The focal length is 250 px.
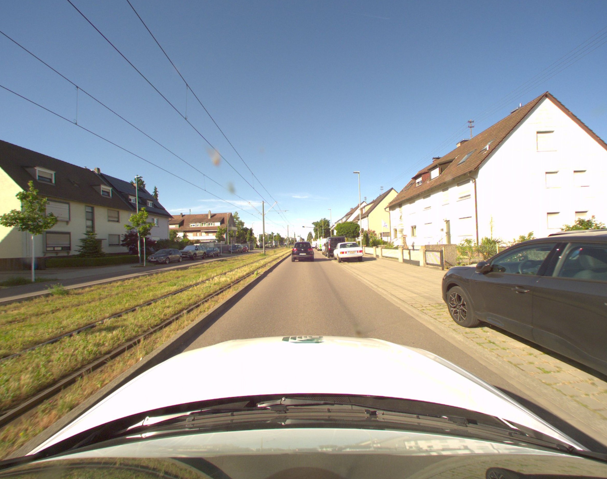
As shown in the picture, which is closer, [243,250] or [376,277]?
[376,277]

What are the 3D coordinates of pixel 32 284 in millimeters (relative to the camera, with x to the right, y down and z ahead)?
(-12926, 2114, 11704)

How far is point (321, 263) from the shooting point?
18.2 m

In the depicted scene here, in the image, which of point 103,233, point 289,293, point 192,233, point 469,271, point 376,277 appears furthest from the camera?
point 192,233

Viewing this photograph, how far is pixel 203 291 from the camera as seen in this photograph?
8056mm

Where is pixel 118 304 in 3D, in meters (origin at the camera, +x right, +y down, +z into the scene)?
(-4.83, 1.67, 6.43)

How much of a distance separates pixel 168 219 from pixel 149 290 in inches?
1509

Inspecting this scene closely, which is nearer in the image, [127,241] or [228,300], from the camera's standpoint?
[228,300]

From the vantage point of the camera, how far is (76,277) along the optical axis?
1409 cm

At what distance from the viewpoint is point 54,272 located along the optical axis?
17.6 meters

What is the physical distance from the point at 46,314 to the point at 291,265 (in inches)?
500

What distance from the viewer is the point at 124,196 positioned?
33306 millimetres

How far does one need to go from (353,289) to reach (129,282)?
9.49m

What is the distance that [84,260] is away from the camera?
1995cm

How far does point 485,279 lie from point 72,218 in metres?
32.9

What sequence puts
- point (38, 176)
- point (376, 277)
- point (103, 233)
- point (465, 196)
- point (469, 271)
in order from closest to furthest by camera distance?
point (469, 271), point (376, 277), point (465, 196), point (38, 176), point (103, 233)

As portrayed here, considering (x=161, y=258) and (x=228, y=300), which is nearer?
(x=228, y=300)

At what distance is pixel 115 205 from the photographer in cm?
3000

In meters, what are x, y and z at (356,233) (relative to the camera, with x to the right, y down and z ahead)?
(8.31, -0.91, 39.66)

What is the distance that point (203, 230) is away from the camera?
74096 mm

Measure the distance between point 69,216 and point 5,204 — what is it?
4.24m

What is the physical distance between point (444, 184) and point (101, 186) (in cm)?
3667

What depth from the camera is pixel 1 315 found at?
5.72 meters
